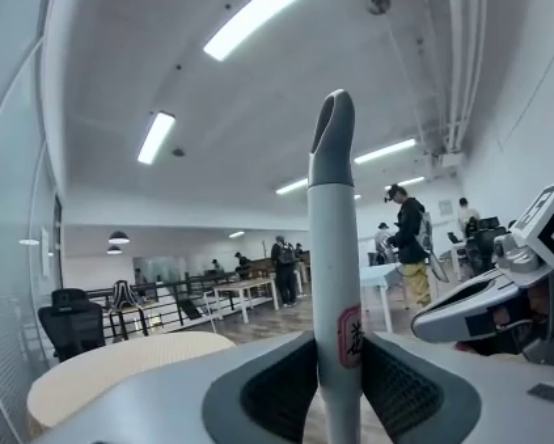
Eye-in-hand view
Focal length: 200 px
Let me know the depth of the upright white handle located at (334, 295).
0.08 m
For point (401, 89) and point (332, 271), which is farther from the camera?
Point (401, 89)
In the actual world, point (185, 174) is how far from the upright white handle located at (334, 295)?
4.93 m
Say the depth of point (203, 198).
4.73 m
